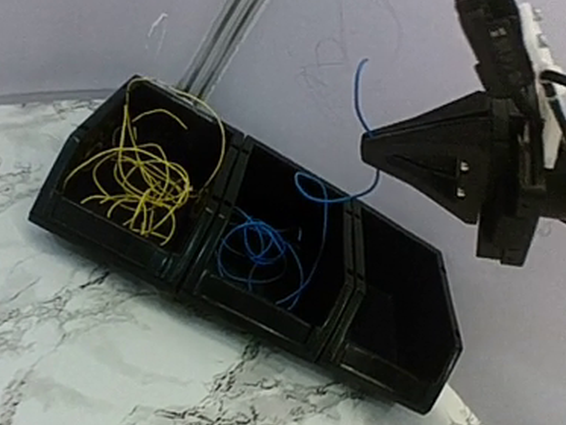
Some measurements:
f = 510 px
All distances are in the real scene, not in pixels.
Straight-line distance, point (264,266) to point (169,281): 5.2 in.
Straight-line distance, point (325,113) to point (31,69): 13.4 in.
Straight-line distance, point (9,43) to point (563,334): 25.3 in.
